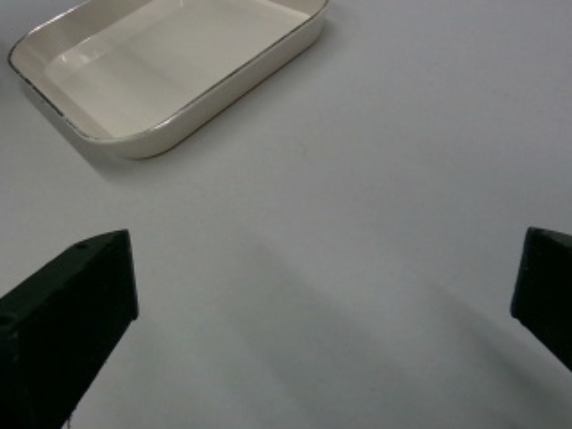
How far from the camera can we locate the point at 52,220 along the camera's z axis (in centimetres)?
16.6

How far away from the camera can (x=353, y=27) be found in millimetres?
214

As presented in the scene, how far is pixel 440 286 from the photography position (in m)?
0.12

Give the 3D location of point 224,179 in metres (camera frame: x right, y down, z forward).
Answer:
(-0.026, -0.015, 0.164)

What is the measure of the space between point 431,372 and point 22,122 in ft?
0.77

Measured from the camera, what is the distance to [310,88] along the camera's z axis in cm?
19.0

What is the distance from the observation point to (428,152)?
154mm

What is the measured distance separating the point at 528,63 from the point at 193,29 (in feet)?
0.60

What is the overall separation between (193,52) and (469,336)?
19.9cm

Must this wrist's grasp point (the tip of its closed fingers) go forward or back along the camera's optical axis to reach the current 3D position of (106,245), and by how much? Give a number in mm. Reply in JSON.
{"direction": "back", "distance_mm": 33}

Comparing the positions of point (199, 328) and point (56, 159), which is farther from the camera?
point (56, 159)

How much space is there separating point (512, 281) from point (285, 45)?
0.14 m

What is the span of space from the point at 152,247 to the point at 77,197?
52 mm

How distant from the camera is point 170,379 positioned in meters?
0.12

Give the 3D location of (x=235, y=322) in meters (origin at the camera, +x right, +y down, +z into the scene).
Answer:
(-0.017, 0.035, 0.126)

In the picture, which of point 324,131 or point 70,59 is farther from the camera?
point 70,59

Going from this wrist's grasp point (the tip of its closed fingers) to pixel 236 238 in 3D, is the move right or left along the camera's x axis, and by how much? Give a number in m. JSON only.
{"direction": "left", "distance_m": 0.027}

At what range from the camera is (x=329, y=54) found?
0.667ft

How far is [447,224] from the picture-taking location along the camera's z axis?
0.439 feet

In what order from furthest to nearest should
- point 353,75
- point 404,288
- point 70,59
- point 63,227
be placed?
point 70,59
point 353,75
point 63,227
point 404,288

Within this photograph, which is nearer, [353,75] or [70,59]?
[353,75]

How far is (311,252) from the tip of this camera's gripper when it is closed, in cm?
2.5

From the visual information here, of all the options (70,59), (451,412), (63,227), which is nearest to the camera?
(451,412)

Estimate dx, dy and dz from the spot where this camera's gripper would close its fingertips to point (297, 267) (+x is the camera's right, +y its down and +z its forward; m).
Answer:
(-0.005, 0.012, 0.021)

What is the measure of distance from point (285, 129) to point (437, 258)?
0.09 m

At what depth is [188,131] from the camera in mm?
178

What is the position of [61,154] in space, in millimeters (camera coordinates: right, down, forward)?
(-111, -30, 192)
